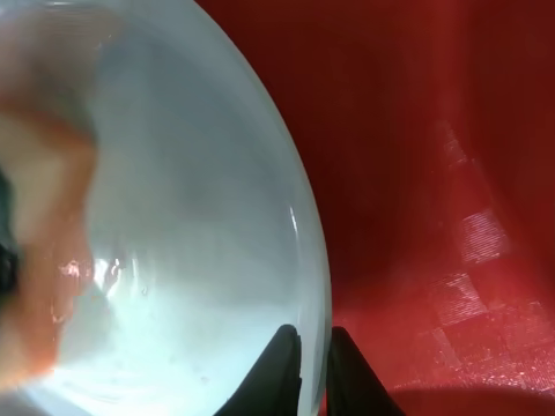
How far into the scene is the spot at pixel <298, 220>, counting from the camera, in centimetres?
The camera is 10.5 cm from the spot at pixel <298, 220>.

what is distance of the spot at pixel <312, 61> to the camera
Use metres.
Maybe 0.098 m.

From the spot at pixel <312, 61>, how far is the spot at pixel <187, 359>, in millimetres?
Around 100 mm, point to point.

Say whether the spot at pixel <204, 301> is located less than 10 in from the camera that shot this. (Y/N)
Y.

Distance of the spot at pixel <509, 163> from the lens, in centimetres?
It's roughly 8.5 cm from the lens.

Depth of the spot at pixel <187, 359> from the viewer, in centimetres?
I'd estimate 12.5 cm.

